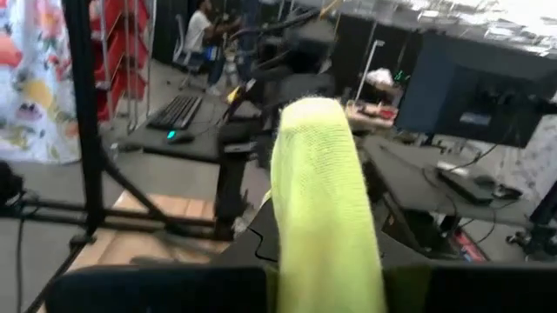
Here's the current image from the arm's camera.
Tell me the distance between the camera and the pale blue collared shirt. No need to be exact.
No pale blue collared shirt in view, so I can't say.
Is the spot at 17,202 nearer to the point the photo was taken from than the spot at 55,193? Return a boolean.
true
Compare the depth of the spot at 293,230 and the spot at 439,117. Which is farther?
I'd go with the spot at 439,117.
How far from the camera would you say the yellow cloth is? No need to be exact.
Looks like 0.07 meters.
